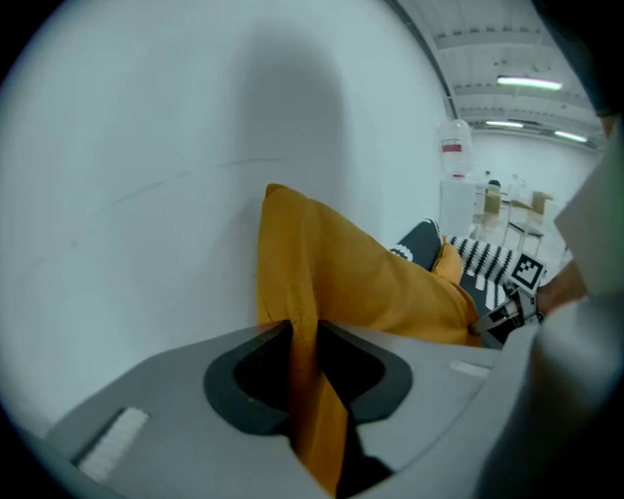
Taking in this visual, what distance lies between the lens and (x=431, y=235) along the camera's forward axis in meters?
0.654

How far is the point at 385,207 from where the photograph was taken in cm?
43.5

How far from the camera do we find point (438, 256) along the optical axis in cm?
64.6

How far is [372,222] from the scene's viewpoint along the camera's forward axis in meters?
0.403

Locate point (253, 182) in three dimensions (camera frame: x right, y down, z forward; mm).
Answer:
(-84, -97, 200)

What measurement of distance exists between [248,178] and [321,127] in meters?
0.180

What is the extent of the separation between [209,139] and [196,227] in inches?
4.73

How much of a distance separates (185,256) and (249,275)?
0.096 m

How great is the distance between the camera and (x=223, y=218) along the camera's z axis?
0.187 m

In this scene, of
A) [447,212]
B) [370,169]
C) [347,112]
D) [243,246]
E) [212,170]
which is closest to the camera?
[212,170]

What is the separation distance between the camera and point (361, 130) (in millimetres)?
310

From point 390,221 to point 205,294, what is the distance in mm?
522

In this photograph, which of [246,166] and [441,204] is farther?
[441,204]

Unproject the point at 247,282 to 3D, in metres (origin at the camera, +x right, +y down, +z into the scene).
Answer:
(-0.102, 0.052, 0.225)

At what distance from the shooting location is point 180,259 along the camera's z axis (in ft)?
0.536

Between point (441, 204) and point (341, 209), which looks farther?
point (441, 204)

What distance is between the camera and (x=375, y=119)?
0.339 metres

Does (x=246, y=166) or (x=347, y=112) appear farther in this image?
(x=347, y=112)

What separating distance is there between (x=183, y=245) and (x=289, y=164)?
0.198 metres

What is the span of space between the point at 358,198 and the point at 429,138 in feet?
3.023

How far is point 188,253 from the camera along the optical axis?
0.168 m

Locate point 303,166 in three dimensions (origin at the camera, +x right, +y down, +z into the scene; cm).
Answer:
(-1.4, -14.3, 24.2)

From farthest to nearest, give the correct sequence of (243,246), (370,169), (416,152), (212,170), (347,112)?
(416,152)
(370,169)
(347,112)
(243,246)
(212,170)
